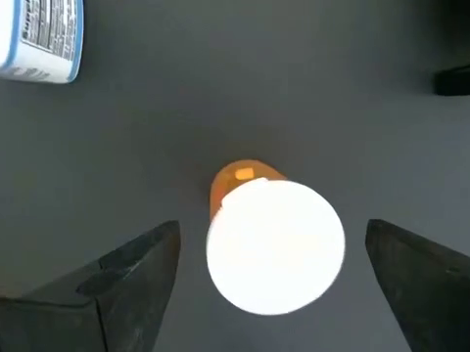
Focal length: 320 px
straight-line distance the white cap at x=276, y=235 to the white bottle at x=35, y=47:
10 centimeters
the white cap at x=276, y=235 - width:
4 centimeters
the white bottle at x=35, y=47 distance to camera:
10 centimeters
